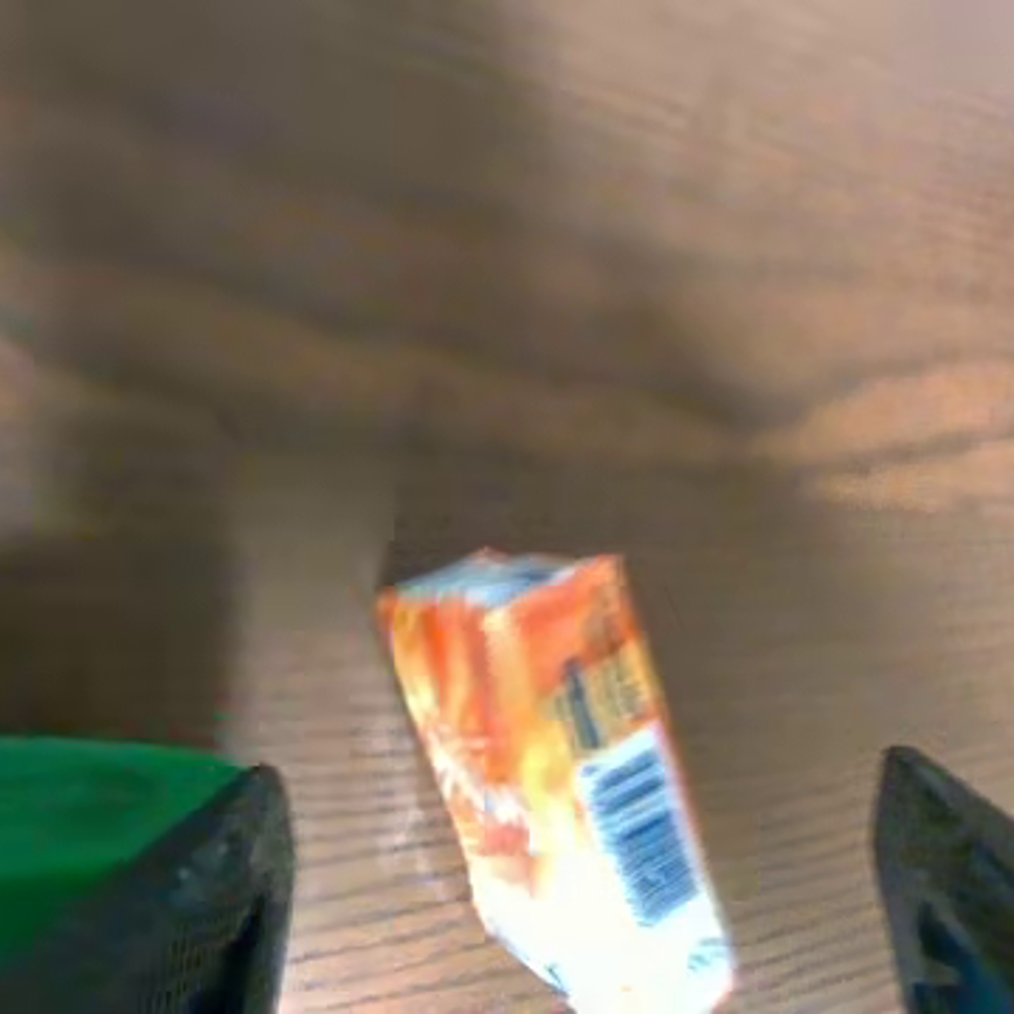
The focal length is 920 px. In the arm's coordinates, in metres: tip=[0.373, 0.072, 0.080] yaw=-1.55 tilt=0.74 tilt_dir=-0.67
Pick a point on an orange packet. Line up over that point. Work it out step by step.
Orange packet: at (561, 775)
Going straight down, the gripper lands at: (333, 738)
Error right in the image: about 0.020 m
Error up in the image: about 0.000 m
Image right, in the arm's axes = (cos(yaw), sin(yaw)) = (cos(-1.55), sin(-1.55)) = (0.021, -1.000)
Image up, in the arm's axes = (-sin(yaw), cos(yaw)) = (1.000, 0.021)
Move = error right * image right + error up * image up = 0.020 * (0.021, -1.000) + 0.000 * (1.000, 0.021) = (0.000, -0.020) m
Target = tip + move = (0.373, 0.072) + (0.000, -0.020) = (0.373, 0.052) m
Length of the move = sqrt(0.000^2 + (-0.020)^2) = 0.02000 m
Lined up to begin with (within 0.02 m)? 0.02000 >= 0.02, so no
